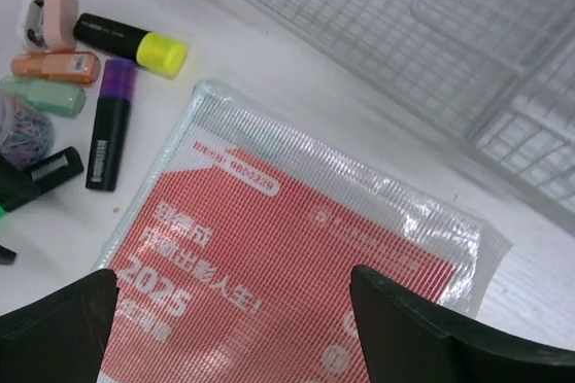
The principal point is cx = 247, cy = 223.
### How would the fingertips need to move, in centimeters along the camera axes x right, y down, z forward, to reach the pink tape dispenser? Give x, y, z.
(-16.3, -20.2, 18.5)

